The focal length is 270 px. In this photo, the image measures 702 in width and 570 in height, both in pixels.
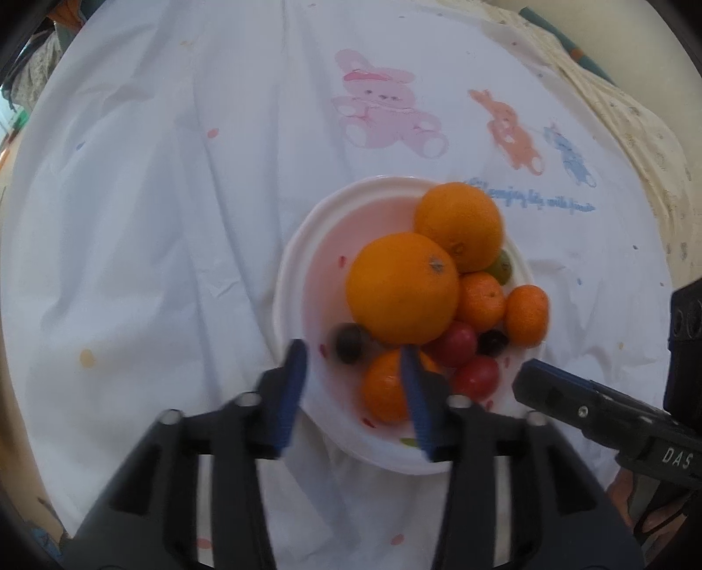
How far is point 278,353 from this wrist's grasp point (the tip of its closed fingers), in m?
0.038

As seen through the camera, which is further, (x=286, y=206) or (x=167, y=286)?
(x=286, y=206)

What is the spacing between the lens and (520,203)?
0.739 ft

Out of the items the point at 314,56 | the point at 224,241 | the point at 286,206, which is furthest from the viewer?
the point at 314,56

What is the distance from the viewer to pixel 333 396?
132 millimetres

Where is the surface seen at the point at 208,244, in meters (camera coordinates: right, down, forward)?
(-0.081, -0.021, 0.136)

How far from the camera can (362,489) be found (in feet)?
0.419

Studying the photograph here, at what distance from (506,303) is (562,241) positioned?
154 millimetres

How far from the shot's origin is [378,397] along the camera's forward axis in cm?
12.5

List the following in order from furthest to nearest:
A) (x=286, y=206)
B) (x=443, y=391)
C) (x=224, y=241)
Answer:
1. (x=286, y=206)
2. (x=224, y=241)
3. (x=443, y=391)

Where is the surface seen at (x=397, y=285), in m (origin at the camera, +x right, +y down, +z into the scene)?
(0.021, 0.002, 0.125)

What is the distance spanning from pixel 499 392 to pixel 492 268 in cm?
8.9

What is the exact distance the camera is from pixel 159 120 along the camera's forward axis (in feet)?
0.455

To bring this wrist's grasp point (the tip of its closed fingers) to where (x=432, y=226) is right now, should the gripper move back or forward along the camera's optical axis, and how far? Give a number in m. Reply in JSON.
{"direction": "forward", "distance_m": 0.022}

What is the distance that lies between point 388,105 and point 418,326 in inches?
8.28

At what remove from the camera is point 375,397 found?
0.414ft

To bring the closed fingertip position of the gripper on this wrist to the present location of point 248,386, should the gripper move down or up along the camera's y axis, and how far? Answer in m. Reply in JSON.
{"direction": "down", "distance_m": 0.019}

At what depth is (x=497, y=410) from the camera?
0.498ft

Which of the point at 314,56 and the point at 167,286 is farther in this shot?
the point at 314,56

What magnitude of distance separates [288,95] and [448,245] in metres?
0.177

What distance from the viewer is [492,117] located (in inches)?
10.08

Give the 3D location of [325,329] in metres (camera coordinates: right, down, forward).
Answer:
(-0.015, 0.027, 0.150)

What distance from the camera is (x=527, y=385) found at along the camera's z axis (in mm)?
100

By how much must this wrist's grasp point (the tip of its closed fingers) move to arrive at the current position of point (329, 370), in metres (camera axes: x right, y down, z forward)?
(-0.012, 0.014, 0.011)

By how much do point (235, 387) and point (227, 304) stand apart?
0.044 metres

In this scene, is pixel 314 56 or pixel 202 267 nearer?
pixel 202 267

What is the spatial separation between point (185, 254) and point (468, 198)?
0.544ft
